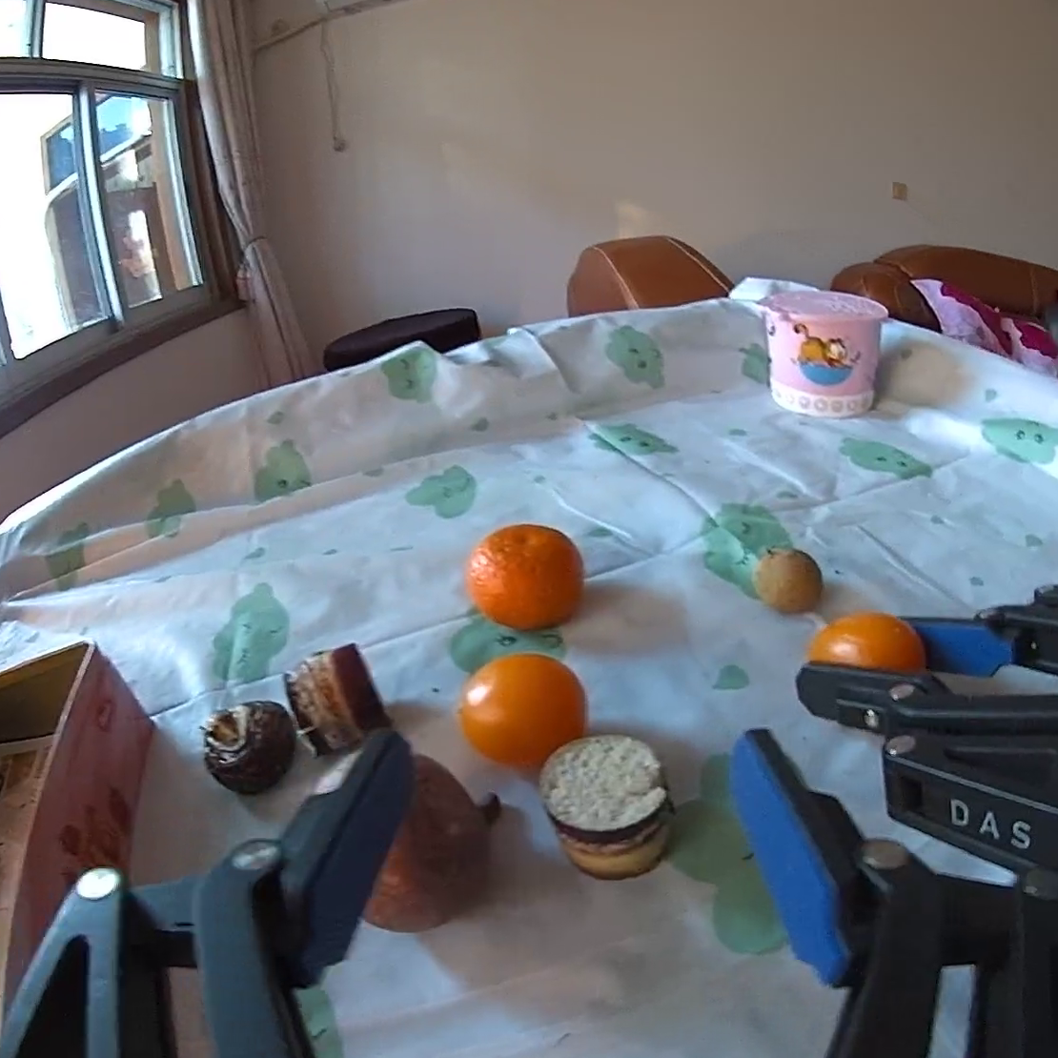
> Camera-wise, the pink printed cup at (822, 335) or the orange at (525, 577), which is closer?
The orange is nearer.
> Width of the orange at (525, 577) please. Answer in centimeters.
4.6 cm or so.
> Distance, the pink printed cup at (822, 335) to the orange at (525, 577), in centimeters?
~29.6 cm
